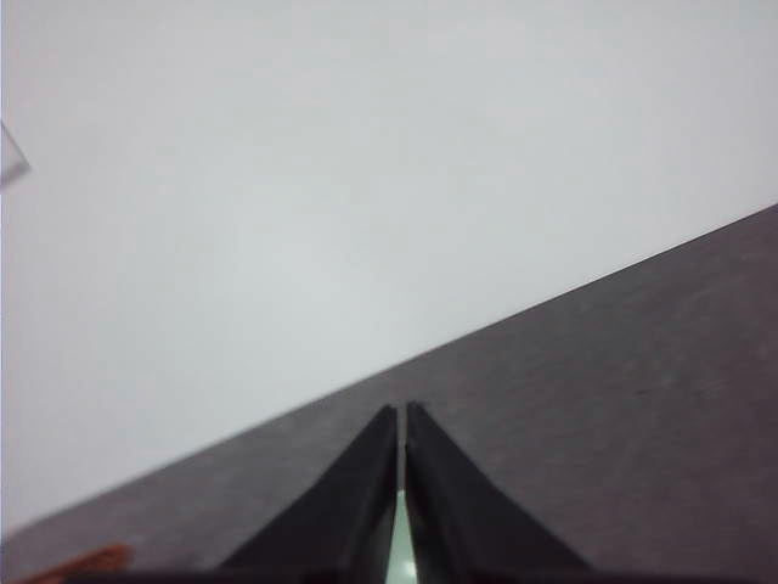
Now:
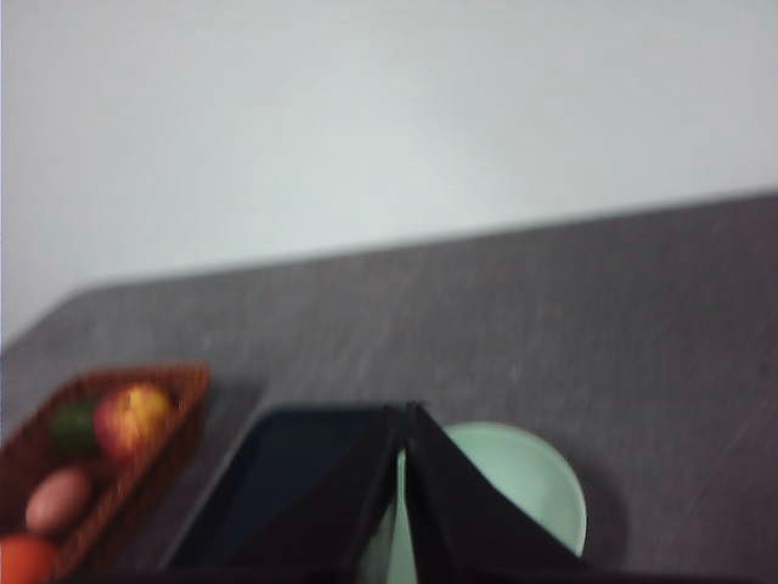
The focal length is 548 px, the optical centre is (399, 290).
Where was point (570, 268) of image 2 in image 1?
[474, 367]
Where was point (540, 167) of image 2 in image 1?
[429, 293]
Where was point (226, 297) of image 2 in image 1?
[157, 494]
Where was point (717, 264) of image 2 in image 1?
[590, 327]
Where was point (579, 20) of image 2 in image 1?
[421, 171]
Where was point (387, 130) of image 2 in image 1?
[290, 293]
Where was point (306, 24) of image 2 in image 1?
[204, 222]
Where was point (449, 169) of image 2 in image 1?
[352, 314]
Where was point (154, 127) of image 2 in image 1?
[75, 342]
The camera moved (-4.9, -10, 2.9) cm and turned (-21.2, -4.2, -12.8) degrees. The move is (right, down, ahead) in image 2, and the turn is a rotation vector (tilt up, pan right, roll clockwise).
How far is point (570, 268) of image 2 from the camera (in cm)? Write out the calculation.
In image 1: (474, 367)
Lens distortion: small
Corrected for the turn = (474, 367) rotated by (21.2, 4.2, 12.8) degrees = (520, 183)
Disparity in y = 183 - 268 = -85 px
Pixels from centre = 183 - 290 = -107 px
Depth = (focal length * move down - pixels from centre * move ahead) / disparity = (548 * (-10) - (-107) * 2.9) / (-85) = (-5480 - (-310.3)) / (-85) = -5169.7 / (-85) = 60.8 cm
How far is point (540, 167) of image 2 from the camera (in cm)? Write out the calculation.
In image 1: (429, 293)
Lens distortion: small
Corrected for the turn = (429, 293) rotated by (21.2, 4.2, 12.8) degrees = (495, 94)
Disparity in y = 94 - 167 = -73 px
Pixels from centre = 94 - 290 = -196 px
Depth = (focal length * move down - pixels from centre * move ahead) / disparity = (548 * (-10) - (-196) * 2.9) / (-73) = (-5480 - (-568.4)) / (-73) = -4911.6 / (-73) = 67.3 cm
